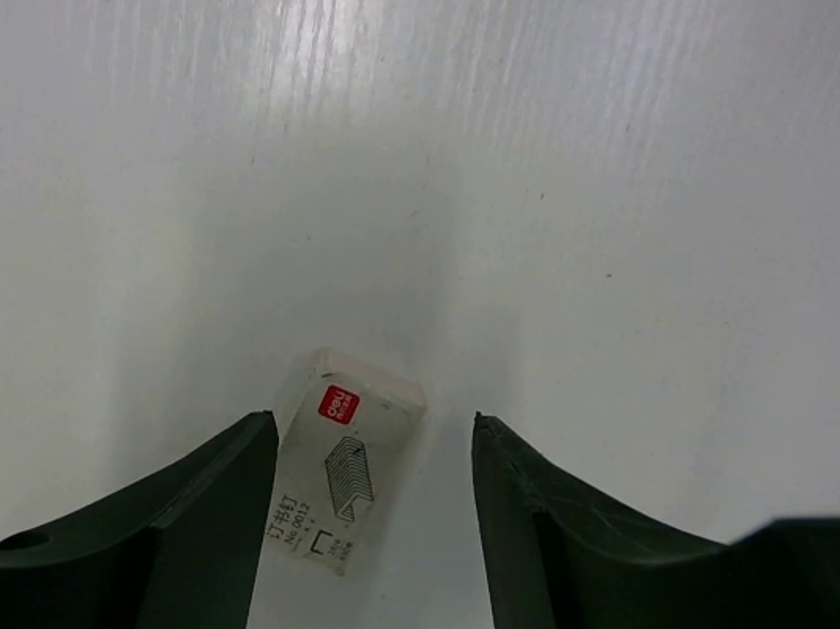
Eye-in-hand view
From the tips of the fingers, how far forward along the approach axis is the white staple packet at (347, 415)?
I'd say 6 mm.

